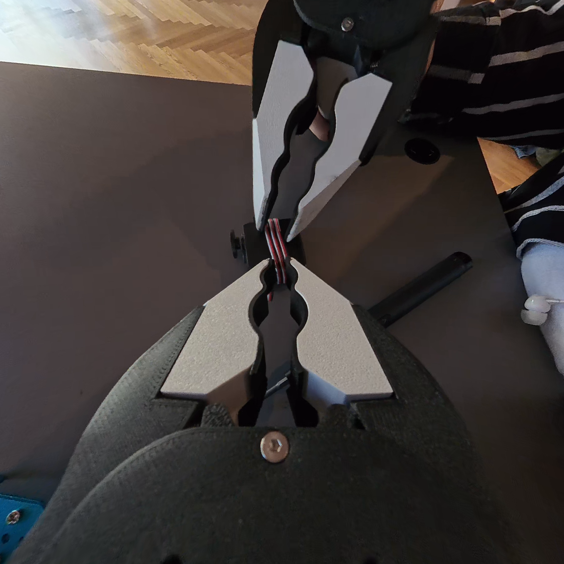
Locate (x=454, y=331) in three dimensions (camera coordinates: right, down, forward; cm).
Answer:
(12.5, 3.6, 17.1)

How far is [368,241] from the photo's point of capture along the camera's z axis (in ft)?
0.640

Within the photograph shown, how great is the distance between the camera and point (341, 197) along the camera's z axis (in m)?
0.210

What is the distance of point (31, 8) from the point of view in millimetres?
2105

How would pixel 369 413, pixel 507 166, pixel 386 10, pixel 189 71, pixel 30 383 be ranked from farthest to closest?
1. pixel 189 71
2. pixel 507 166
3. pixel 30 383
4. pixel 386 10
5. pixel 369 413

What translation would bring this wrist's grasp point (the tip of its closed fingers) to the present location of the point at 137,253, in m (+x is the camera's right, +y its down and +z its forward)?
(-0.108, -0.007, 0.025)

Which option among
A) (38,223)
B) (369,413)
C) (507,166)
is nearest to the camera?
(369,413)

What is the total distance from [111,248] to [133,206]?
4.0 centimetres

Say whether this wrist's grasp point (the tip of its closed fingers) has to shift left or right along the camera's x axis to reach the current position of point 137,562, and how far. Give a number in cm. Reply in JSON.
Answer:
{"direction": "left", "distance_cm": 2.2}

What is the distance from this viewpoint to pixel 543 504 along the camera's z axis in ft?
0.447

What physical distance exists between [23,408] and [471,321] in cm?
29.5

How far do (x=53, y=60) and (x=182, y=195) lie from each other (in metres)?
2.931

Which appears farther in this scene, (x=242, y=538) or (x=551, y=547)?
(x=551, y=547)

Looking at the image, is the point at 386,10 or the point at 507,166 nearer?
the point at 386,10

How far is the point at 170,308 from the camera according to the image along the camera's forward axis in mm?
164

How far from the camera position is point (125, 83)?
0.804ft

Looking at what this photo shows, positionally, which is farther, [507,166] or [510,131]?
[507,166]

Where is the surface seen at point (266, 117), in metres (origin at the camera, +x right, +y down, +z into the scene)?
(-0.009, -0.096, 0.138)

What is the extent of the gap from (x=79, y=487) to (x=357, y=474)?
0.183ft

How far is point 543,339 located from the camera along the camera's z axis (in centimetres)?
17.3

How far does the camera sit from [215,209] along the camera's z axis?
19.6 centimetres

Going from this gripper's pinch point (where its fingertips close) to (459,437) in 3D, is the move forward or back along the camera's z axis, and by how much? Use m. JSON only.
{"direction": "back", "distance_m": 0.098}

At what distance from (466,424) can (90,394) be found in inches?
9.14

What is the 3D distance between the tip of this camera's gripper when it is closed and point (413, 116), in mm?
222

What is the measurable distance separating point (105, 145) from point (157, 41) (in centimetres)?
284.3

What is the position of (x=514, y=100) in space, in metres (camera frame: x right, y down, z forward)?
(0.206, -0.161, 0.209)

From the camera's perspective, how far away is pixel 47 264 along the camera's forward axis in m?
0.170
